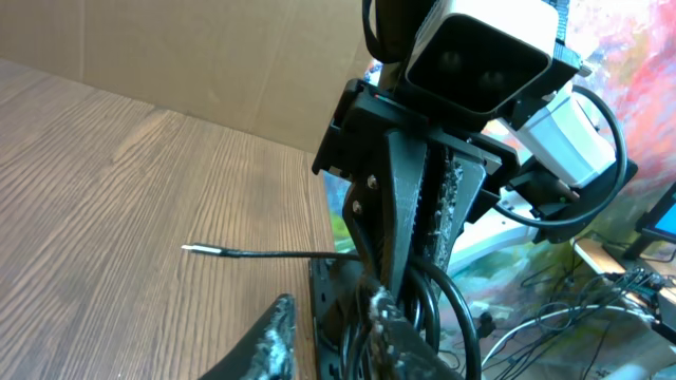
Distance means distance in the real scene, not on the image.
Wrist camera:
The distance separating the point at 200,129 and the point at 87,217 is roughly 366 mm.
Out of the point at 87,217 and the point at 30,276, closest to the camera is the point at 30,276.
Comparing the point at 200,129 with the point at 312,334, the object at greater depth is the point at 200,129.
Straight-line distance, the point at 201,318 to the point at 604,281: 1255 mm.
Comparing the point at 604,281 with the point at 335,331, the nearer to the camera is the point at 335,331.
